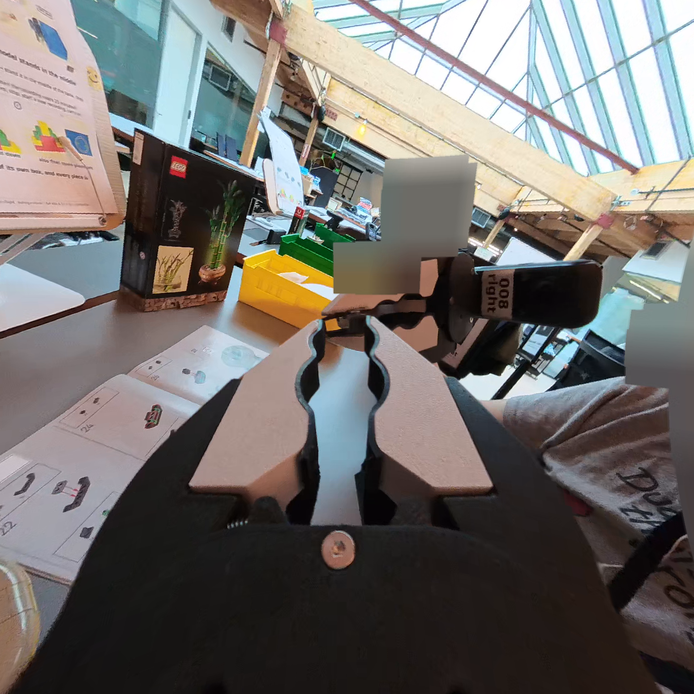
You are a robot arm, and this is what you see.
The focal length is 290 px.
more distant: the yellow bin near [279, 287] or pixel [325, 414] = The yellow bin near [279, 287].
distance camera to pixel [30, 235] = 0.38 m.
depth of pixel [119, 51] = 4.10 m.
